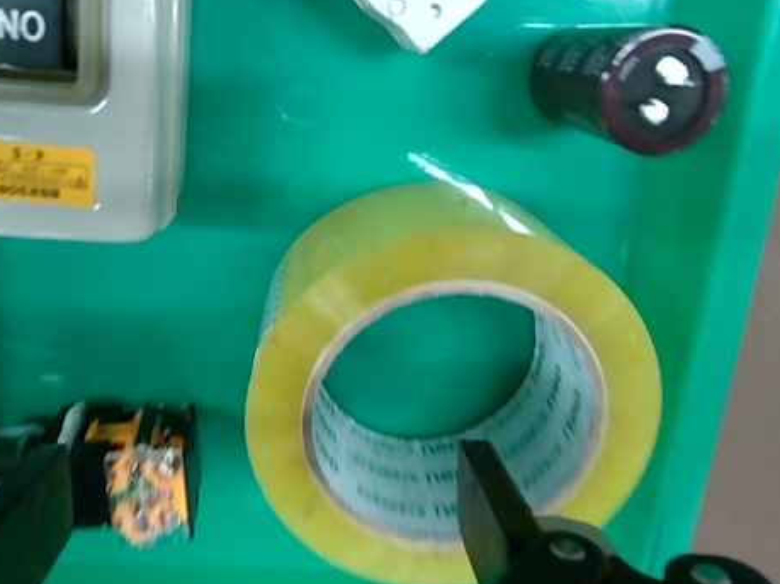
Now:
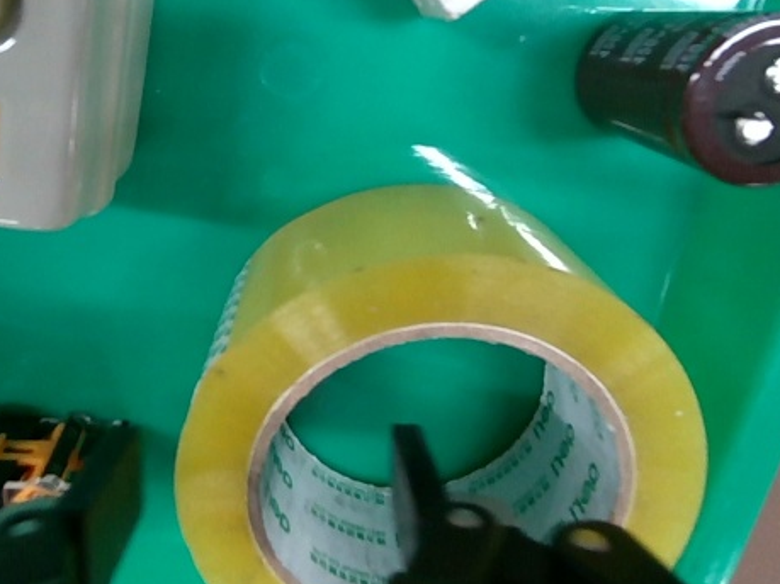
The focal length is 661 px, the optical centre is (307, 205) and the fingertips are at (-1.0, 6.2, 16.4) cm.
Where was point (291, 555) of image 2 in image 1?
[342, 487]
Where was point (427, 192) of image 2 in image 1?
[421, 187]
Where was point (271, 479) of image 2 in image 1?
[319, 430]
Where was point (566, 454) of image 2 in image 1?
[557, 389]
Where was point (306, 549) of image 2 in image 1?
[353, 484]
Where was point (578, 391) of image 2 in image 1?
[558, 333]
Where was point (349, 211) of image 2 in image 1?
[359, 208]
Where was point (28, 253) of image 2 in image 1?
[104, 270]
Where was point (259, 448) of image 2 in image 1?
[309, 396]
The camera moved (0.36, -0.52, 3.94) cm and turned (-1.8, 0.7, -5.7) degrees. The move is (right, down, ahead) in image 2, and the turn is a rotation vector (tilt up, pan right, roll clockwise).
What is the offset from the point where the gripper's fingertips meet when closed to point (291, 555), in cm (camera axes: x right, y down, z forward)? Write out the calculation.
Match in image 1: (342, 487)
Lens distortion: small
With the camera's turn undone = (342, 487) rotated by (1.8, -0.7, 5.7) degrees = (307, 464)
Disparity in y = 464 - 555 = -91 px
Pixels from centre = 464 - 205 = 259 px
Depth = (focal length * move down - pixels from centre * move ahead) / disparity = (661 * (-0.52) - 259 * 3.94) / (-91) = (-343.72 - 1020.46) / (-91) = -1364.18 / (-91) = 15.0 cm
Right of the camera = (x - centre x) * depth / focal length = (291 - 307) * 15.0 / 661 = -0.4 cm
Down from the camera = (y - centre y) * depth / focal length = (555 - 205) * 15.0 / 661 = 7.9 cm
Offset = (right, down, depth) - fingertips = (-0.4, 7.9, 15.0) - (-1.0, 6.2, 16.4) = (0.6, 1.7, -1.4) cm
Would the fingertips close on that exact spot? maybe
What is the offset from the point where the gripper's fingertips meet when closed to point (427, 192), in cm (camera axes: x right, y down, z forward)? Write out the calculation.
Match in image 1: (421, 187)
Lens distortion: small
With the camera's turn undone = (421, 187) rotated by (1.8, -0.7, 5.7) degrees = (415, 177)
Disparity in y = 177 - 192 = -15 px
Pixels from centre = 177 - 205 = -28 px
Depth = (focal length * move down - pixels from centre * move ahead) / disparity = (661 * (-0.52) - (-28) * 3.94) / (-15) = (-343.72 - (-110.32)) / (-15) = -233.4 / (-15) = 15.6 cm
Right of the camera = (x - centre x) * depth / focal length = (427 - 307) * 15.6 / 661 = 2.8 cm
Down from the camera = (y - centre y) * depth / focal length = (192 - 205) * 15.6 / 661 = -0.3 cm
Offset = (right, down, depth) - fingertips = (2.8, -0.3, 15.6) - (-1.0, 6.2, 16.4) = (3.8, -6.5, -0.8) cm
Would the fingertips close on that exact spot? no
